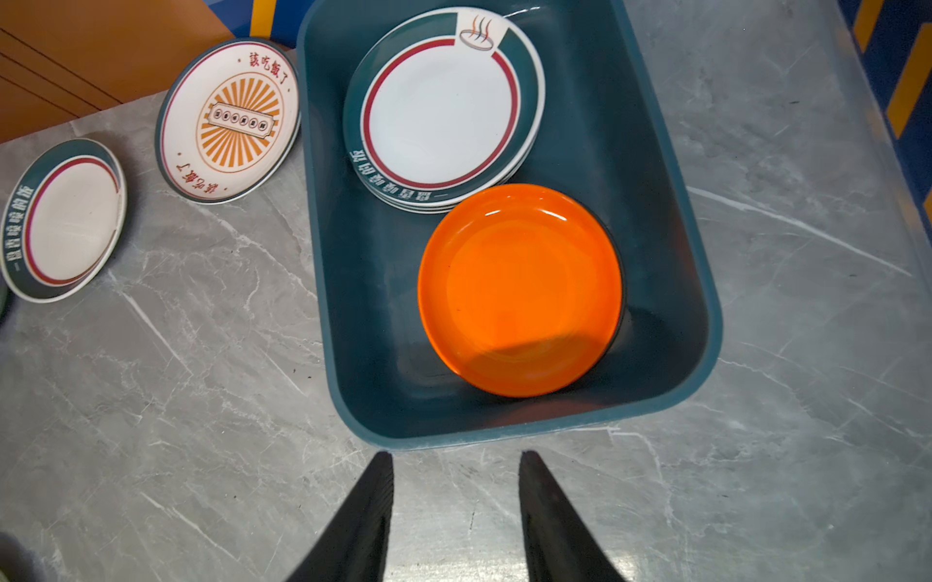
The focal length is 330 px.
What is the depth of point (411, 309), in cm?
29.3
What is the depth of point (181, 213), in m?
0.364
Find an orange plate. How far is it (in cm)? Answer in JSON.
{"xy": [519, 280], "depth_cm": 26.4}
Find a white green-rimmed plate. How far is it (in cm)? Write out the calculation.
Location: (228, 118)
Opposite edges: (175, 190), (282, 53)
Size in pixels = √((282 - 175)² + (190 - 53)²) = 174 px
True size ≈ 17.8 cm
Distance from the camera = focal length · true size / size in pixels = 330 · 17.8 / 174 = 33.8 cm
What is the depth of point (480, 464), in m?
0.266
